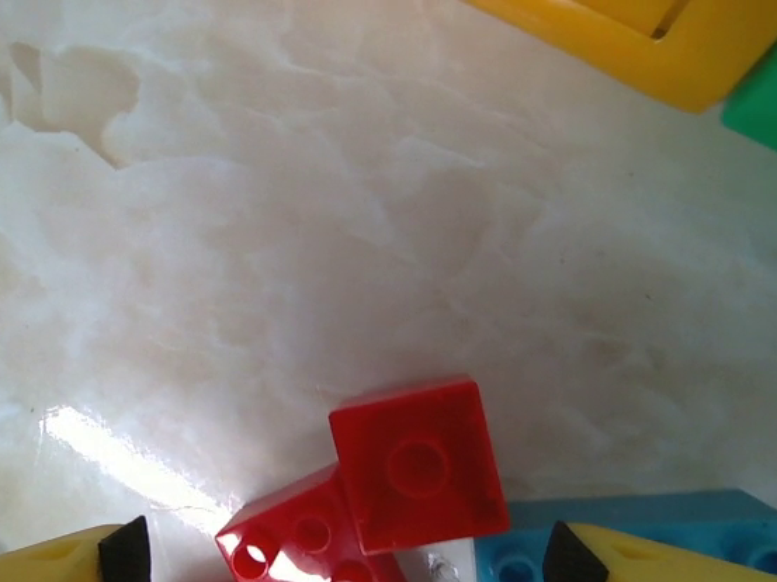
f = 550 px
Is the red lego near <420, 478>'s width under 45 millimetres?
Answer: Yes
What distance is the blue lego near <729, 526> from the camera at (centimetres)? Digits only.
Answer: 11.1
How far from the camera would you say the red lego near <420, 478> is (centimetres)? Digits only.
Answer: 11.7
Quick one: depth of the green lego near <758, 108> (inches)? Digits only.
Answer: 3.7
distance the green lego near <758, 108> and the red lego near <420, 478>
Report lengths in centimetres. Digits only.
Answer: 9.1
